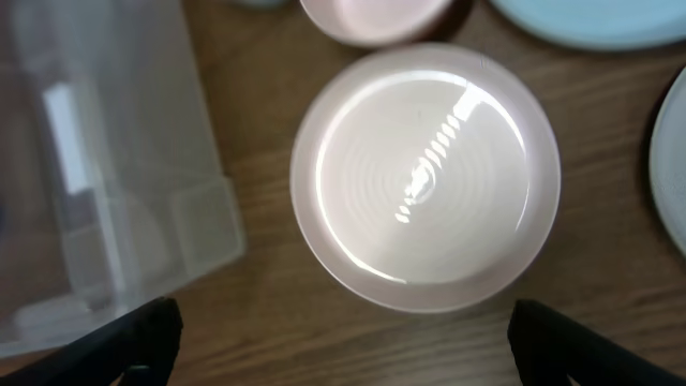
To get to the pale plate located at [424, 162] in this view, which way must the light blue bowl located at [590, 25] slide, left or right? left
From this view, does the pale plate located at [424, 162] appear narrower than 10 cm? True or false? false
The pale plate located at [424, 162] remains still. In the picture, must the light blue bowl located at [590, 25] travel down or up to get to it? down
